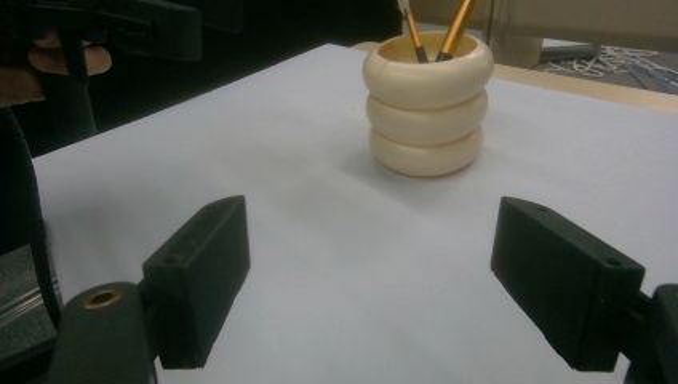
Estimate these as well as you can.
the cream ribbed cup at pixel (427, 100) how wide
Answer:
9.6 cm
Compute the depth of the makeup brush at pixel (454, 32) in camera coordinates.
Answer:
28.1 cm
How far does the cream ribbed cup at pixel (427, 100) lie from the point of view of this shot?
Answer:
25.3 cm
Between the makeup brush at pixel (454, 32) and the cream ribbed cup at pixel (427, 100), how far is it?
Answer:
7.5 cm
